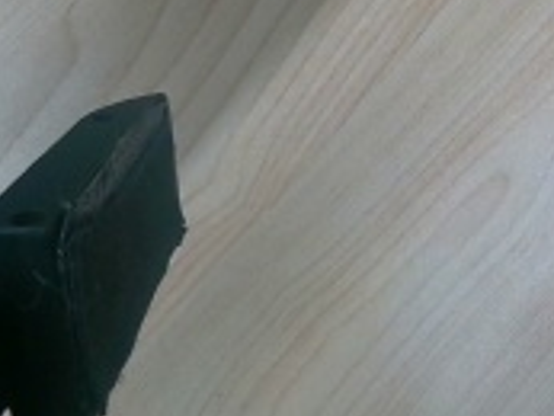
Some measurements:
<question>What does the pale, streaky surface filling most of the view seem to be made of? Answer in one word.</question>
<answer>Wood</answer>
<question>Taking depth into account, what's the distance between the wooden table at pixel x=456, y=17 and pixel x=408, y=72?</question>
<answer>My estimate is 0.023 m.</answer>
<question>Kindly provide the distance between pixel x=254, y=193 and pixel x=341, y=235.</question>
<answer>Roughly 0.028 m.</answer>
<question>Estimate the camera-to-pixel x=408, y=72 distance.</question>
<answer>Around 0.207 m.</answer>
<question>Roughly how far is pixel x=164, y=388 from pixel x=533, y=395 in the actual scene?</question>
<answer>I get 0.107 m.</answer>
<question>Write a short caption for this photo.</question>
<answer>Gripper tip over bare wood-grain surface</answer>
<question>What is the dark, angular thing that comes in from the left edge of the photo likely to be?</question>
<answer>A gripper finger</answer>
